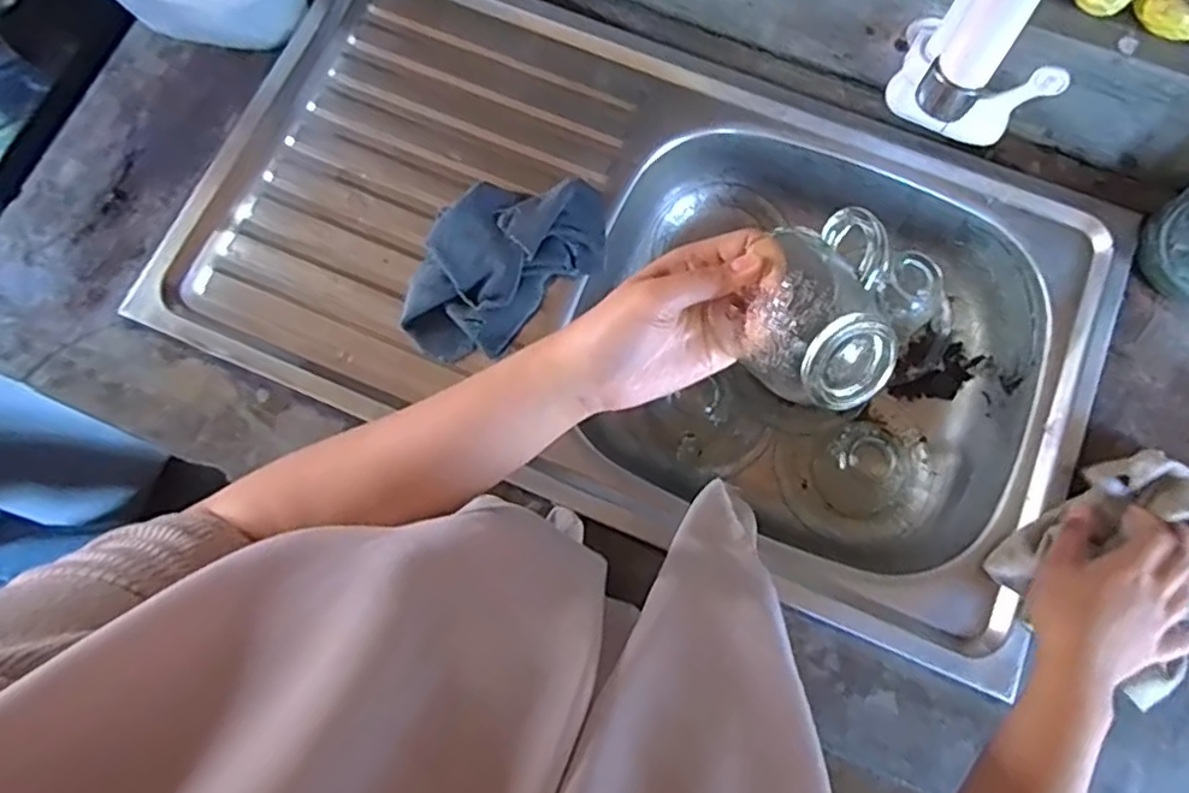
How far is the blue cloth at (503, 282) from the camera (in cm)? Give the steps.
Endpoints: (411, 340), (584, 180)
True span ≈ 19.4 cm
Span in the image = √((584 − 411)² + (340 − 180)²) = 236 px
Focal length ≈ 700 px
Distance = focal length × true span ÷ span in the image = 700 × 19.4 ÷ 236 = 57.5 cm
